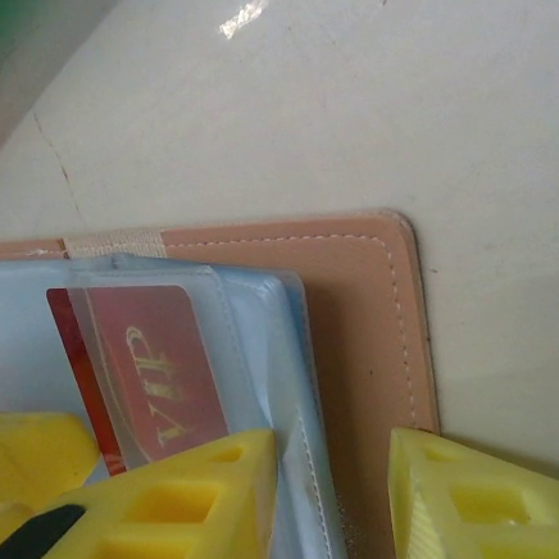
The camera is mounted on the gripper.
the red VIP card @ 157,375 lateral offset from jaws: Left by 3.7 centimetres.
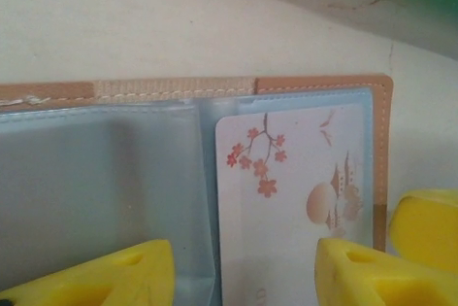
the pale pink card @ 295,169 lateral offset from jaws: Right by 1.7 centimetres.
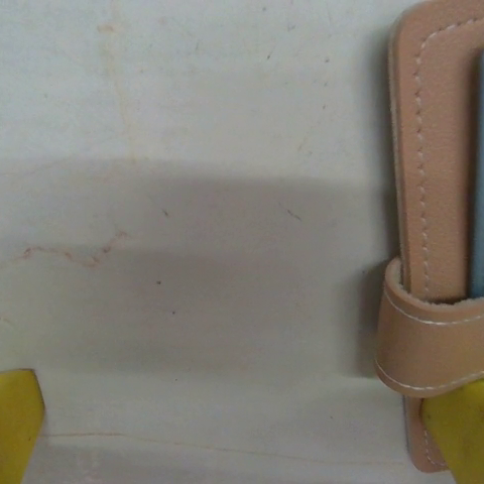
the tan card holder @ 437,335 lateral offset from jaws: Right by 3.5 centimetres.
